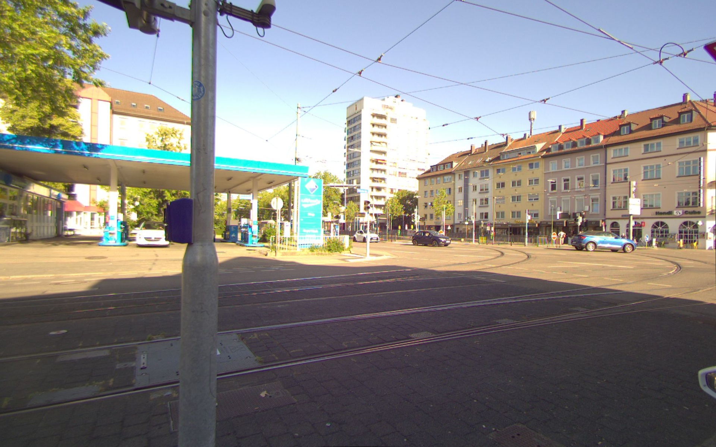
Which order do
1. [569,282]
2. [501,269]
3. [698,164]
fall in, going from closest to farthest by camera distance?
1. [569,282]
2. [501,269]
3. [698,164]

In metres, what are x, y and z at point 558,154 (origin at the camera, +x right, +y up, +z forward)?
(32.84, 11.47, 61.04)

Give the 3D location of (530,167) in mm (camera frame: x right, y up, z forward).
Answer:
(30207, 10103, 65547)

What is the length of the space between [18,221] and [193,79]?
88.2ft

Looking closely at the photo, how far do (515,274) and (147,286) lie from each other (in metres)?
9.76

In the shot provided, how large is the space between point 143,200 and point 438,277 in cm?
5005

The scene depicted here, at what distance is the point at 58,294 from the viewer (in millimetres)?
6935

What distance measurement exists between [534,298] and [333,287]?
413cm

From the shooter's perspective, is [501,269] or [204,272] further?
[501,269]

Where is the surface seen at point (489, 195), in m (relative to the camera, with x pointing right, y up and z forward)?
(25.64, 5.91, 73.20)

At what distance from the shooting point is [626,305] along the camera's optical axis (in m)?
6.77

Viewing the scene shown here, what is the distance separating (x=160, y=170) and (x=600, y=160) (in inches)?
2311

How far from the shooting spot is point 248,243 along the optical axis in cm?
2502

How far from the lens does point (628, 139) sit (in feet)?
171

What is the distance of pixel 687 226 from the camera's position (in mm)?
46443

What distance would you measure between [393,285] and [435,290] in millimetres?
1047

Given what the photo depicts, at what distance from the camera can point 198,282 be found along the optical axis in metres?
8.54

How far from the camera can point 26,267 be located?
39.3 feet

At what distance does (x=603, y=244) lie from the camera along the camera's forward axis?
27.4 metres

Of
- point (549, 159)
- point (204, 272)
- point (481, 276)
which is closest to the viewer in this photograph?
point (481, 276)

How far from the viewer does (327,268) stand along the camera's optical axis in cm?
1209

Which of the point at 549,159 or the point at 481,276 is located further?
the point at 549,159

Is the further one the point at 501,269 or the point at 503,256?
the point at 503,256
